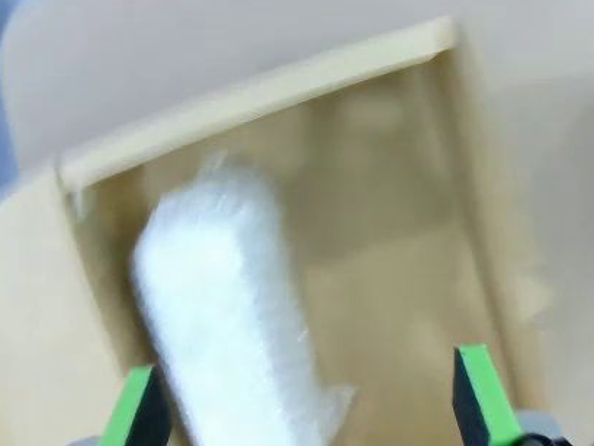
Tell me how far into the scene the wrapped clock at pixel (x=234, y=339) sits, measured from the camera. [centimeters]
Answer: Roughly 23.2 centimeters.
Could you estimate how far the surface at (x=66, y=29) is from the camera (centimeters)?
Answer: Roughly 31.2 centimeters.
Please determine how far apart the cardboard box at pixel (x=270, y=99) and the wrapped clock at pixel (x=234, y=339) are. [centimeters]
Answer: Roughly 10.6 centimeters.
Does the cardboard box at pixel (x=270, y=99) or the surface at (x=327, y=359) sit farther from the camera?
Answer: The surface at (x=327, y=359).
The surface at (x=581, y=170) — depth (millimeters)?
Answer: Roughly 272 millimeters.
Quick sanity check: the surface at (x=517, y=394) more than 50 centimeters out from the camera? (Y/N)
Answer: N.
